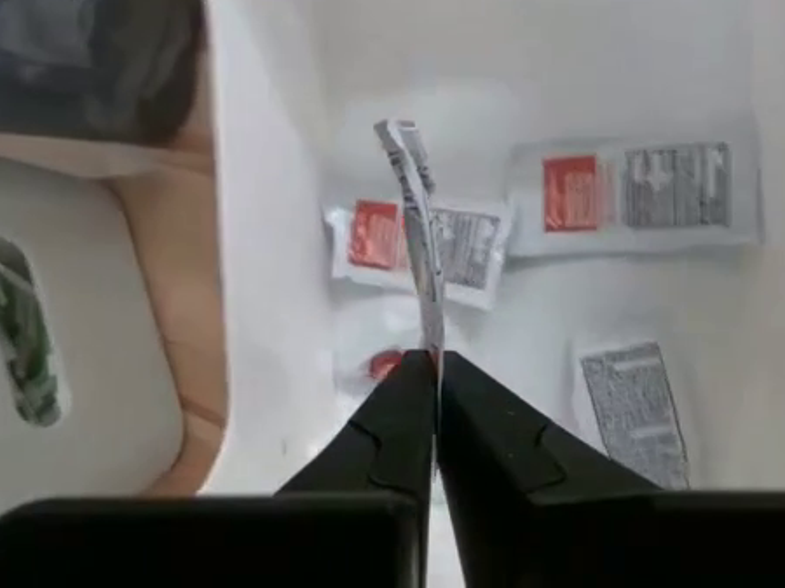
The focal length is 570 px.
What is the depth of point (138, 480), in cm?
20.0
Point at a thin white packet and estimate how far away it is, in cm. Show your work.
Position in the image: (646, 194)
Edge pixels: (628, 138), (639, 252)
Size in pixels = √((639 − 628)² + (252 − 138)²) = 115 px
Real size ≈ 3.2 cm
Distance from the camera = focal length × real size ÷ size in pixels = 570 × 3.2 ÷ 115 = 15.9 cm
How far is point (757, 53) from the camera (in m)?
0.14
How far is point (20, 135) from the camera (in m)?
0.21
